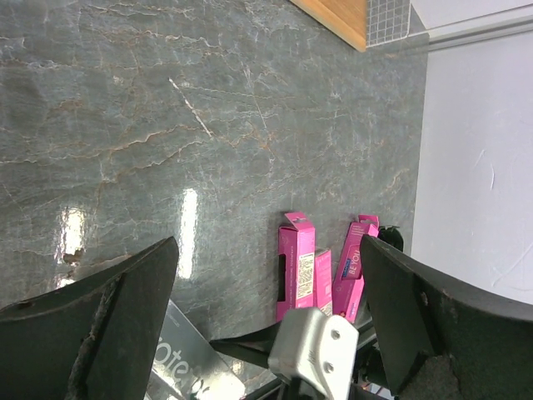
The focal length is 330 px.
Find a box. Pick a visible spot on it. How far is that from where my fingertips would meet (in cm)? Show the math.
Where the fingertips would meet: at (267, 242), depth ≈ 14.9 cm
Box: at (296, 237), depth ≈ 38.9 cm
Ahead = object depth - fingertip depth = 38.9 - 14.9 = 24.0 cm
Right of the fingertips ≈ 3.2 cm
Down from the fingertips ≈ 2.4 cm
Total distance = sqrt(ahead^2 + right^2 + down^2) = sqrt(24.0^2 + 3.2^2 + 2.4^2) = 24.3 cm
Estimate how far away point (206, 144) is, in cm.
31.3
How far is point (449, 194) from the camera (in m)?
0.839
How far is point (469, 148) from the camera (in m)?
0.817
